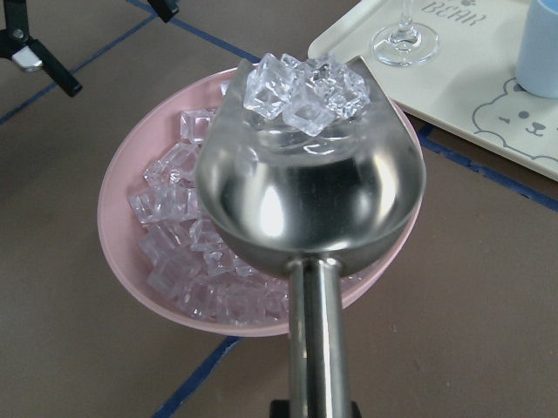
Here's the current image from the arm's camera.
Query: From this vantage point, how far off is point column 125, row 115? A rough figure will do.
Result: 17 in
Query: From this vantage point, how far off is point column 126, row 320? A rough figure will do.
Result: 12 in
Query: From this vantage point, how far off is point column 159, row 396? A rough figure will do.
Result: 11 in
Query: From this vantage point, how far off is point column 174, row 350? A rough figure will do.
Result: 11 in
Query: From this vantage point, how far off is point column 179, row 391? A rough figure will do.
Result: 11 in
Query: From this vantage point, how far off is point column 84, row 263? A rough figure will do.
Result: 14 in
